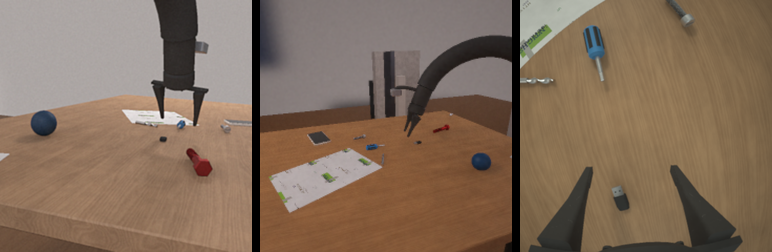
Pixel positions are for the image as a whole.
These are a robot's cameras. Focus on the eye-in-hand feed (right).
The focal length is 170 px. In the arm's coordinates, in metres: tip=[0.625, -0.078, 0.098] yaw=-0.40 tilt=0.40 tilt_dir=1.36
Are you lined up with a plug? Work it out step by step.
Plug: pixel (620, 198)
Where the gripper would land: (632, 161)
Offset right in the image ≈ -0.014 m
Offset up in the image ≈ -0.044 m
Image right, in the arm's axes = (cos(yaw), sin(yaw)) = (cos(-0.40), sin(-0.40)) = (0.921, -0.389)
Image up, in the arm's axes = (-sin(yaw), cos(yaw)) = (0.389, 0.921)
Move = offset right × image right + offset up × image up = -0.014 × (0.921, -0.389) + (-0.044) × (0.389, 0.921) = (-0.030, -0.035) m
Target = tip + move = (0.625, -0.078) + (-0.030, -0.035) = (0.595, -0.113) m
Length of the move = √((-0.030)² + (-0.035)²) = 0.046 m
Lined up (within 0.02 m)? 0.046 ≥ 0.02, so no
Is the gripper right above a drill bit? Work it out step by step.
Drill bit: pixel (531, 80)
Where the gripper would land: (632, 161)
Offset right in the image ≈ -0.133 m
Offset up in the image ≈ 0.106 m
Image right, in the arm's axes = (cos(yaw), sin(yaw)) = (cos(-0.40), sin(-0.40)) = (0.921, -0.389)
Image up, in the arm's axes = (-sin(yaw), cos(yaw)) = (0.389, 0.921)
Move = offset right × image right + offset up × image up = -0.133 × (0.921, -0.389) + 0.106 × (0.389, 0.921) = (-0.081, 0.149) m
Target = tip + move = (0.625, -0.078) + (-0.081, 0.149) = (0.544, 0.071) m
Length of the move = √((-0.081)² + 0.149²) = 0.170 m
Lined up (within 0.02 m)? 0.170 ≥ 0.02, so no
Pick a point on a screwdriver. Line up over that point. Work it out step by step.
Screwdriver: pixel (595, 47)
Where the gripper would land: (632, 161)
Offset right in the image ≈ -0.040 m
Offset up in the image ≈ 0.134 m
Image right, in the arm's axes = (cos(yaw), sin(yaw)) = (cos(-0.40), sin(-0.40)) = (0.921, -0.389)
Image up, in the arm's axes = (-sin(yaw), cos(yaw)) = (0.389, 0.921)
Move = offset right × image right + offset up × image up = -0.040 × (0.921, -0.389) + 0.134 × (0.389, 0.921) = (0.015, 0.139) m
Target = tip + move = (0.625, -0.078) + (0.015, 0.139) = (0.640, 0.061) m
Length of the move = √(0.015² + 0.139²) = 0.140 m
Lined up already (within 0.02 m)? 0.140 ≥ 0.02, so no
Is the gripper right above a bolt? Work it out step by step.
Bolt: pixel (686, 18)
Where the gripper would land: (632, 161)
Offset right in the image ≈ 0.071 m
Offset up in the image ≈ 0.178 m
Image right, in the arm's axes = (cos(yaw), sin(yaw)) = (cos(-0.40), sin(-0.40)) = (0.921, -0.389)
Image up, in the arm's axes = (-sin(yaw), cos(yaw)) = (0.389, 0.921)
Move = offset right × image right + offset up × image up = 0.071 × (0.921, -0.389) + 0.178 × (0.389, 0.921) = (0.135, 0.136) m
Target = tip + move = (0.625, -0.078) + (0.135, 0.136) = (0.760, 0.058) m
Length of the move = √(0.135² + 0.136²) = 0.192 m
Lined up (within 0.02 m)? 0.192 ≥ 0.02, so no
